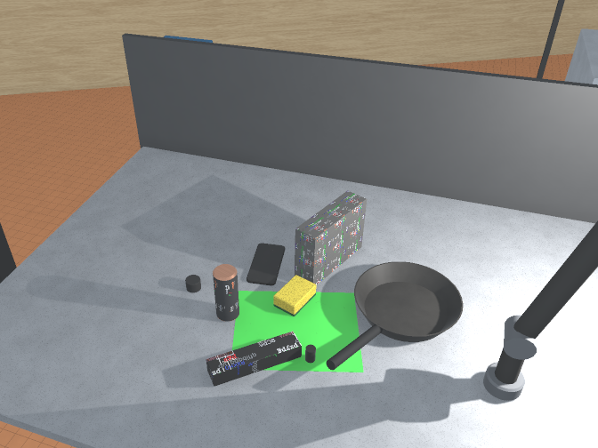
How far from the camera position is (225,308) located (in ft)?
4.158

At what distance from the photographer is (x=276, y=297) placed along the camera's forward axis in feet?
4.323

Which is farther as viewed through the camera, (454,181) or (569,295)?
(454,181)

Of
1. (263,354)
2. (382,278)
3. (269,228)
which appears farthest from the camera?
(269,228)

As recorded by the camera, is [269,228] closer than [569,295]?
No

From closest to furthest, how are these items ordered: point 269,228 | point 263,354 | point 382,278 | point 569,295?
point 569,295 → point 263,354 → point 382,278 → point 269,228

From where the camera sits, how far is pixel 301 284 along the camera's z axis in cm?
135.1

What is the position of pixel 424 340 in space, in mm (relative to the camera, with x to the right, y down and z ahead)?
(270, 250, 1258)

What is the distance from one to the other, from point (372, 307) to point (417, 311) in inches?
4.03

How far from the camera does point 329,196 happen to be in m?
1.711

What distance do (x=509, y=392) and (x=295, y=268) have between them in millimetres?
534

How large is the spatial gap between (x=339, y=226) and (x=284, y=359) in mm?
349

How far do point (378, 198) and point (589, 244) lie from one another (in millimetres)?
816

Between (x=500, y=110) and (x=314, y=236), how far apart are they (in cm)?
62.0

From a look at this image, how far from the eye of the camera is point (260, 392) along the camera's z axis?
114.7cm

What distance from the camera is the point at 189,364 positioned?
119.6 cm

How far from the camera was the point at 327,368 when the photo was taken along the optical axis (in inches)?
47.27

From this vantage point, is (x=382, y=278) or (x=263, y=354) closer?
(x=263, y=354)

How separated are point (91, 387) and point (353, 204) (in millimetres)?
721

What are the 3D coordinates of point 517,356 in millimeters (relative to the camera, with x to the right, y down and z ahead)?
(399, 242, 1081)

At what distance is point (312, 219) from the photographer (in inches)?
53.42

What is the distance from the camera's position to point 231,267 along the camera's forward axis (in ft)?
4.083

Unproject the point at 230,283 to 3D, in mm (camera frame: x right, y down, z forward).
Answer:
(-148, 127, 1225)
